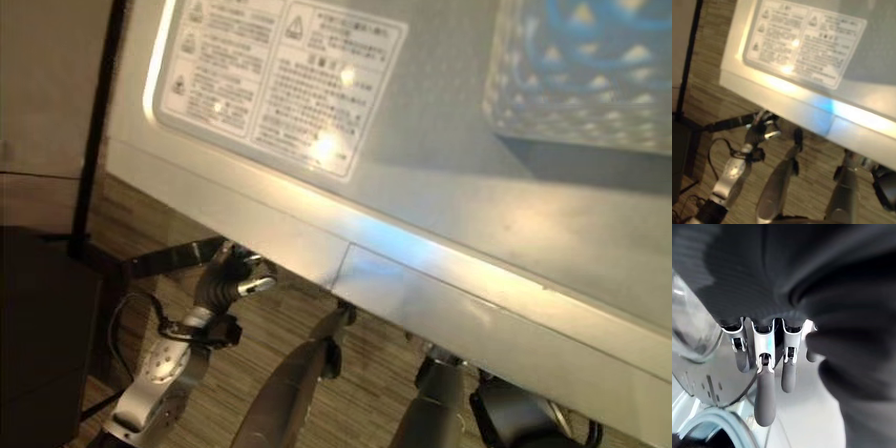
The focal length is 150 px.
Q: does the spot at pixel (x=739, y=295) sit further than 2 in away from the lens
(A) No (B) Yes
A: B
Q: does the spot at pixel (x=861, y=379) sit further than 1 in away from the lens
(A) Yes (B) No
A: A
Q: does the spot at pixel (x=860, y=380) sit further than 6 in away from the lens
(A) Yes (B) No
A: B
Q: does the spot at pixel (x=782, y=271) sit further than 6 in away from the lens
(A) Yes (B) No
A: B
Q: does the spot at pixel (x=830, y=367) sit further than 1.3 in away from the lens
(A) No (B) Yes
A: B
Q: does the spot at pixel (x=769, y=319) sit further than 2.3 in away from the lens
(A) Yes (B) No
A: A
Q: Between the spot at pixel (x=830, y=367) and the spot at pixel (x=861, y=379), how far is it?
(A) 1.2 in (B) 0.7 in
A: B
